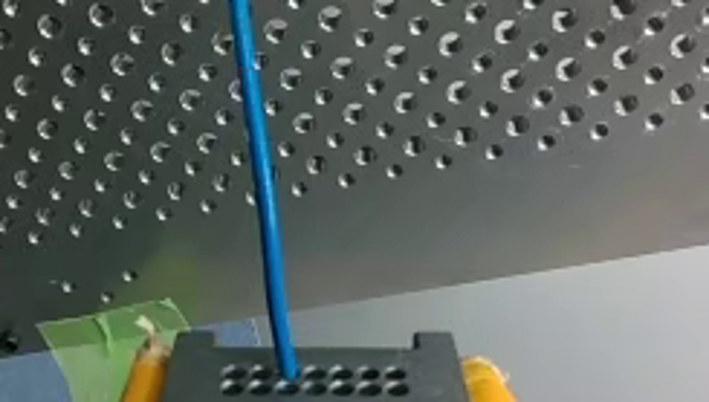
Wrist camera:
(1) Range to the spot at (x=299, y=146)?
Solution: Around 349 millimetres.
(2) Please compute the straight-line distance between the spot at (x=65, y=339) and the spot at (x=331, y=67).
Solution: Looks like 195 millimetres.
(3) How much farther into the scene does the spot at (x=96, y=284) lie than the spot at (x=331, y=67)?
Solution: The spot at (x=96, y=284) is 63 millimetres farther back.
